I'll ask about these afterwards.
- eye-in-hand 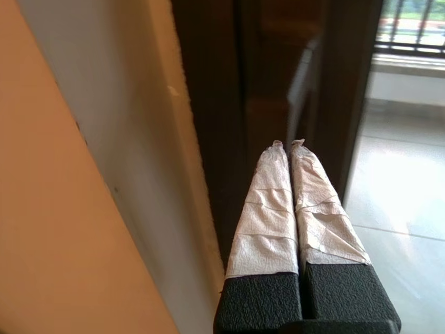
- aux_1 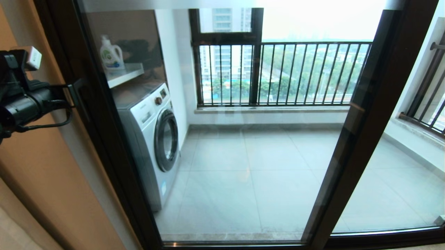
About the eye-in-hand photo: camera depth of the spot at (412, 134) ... 1.64 m
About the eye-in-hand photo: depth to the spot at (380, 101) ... 1.79 m
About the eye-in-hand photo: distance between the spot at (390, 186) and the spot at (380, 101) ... 0.57 m
